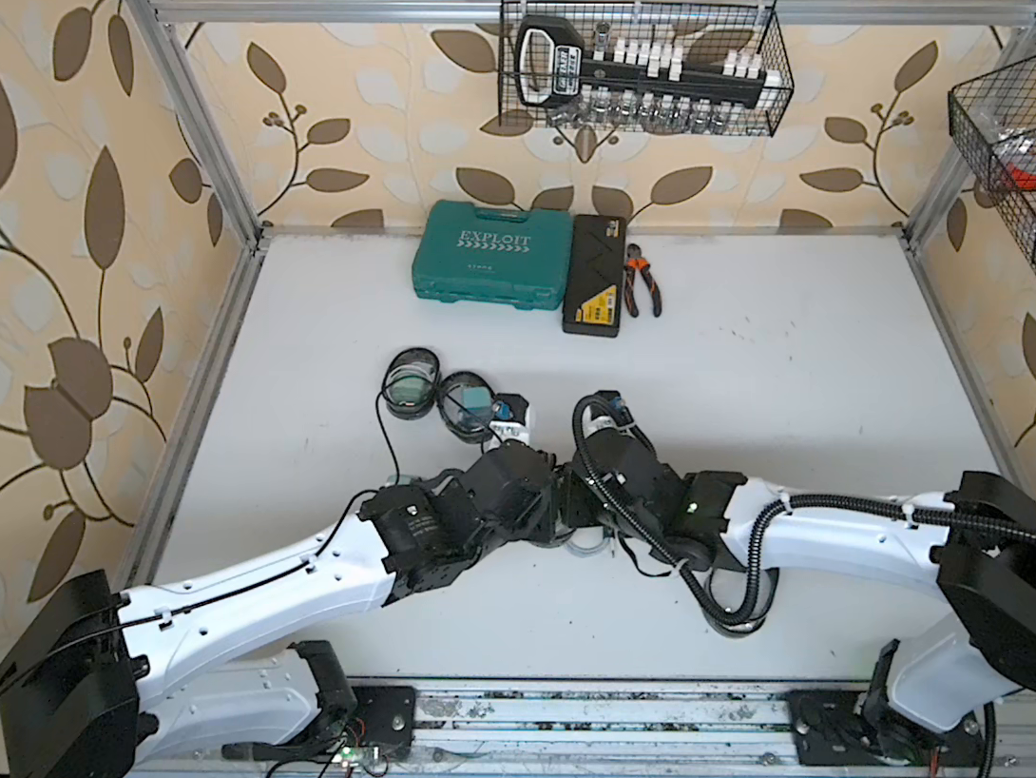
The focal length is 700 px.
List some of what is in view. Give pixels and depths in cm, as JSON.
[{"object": "aluminium front rail", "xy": [453, 718], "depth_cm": 76.6}, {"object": "green plastic tool case", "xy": [470, 256], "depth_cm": 114.2}, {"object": "black socket set holder", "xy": [554, 65], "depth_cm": 86.0}, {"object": "orange black pliers", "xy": [635, 263], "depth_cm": 116.9}, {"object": "red item in basket", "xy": [1026, 164], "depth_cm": 81.2}]
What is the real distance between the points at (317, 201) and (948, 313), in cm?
109.1
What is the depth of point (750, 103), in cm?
86.8
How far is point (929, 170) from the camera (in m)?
1.162
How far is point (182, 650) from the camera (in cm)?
43.8
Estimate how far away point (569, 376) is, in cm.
107.5
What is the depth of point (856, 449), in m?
0.978
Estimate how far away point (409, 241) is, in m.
1.218
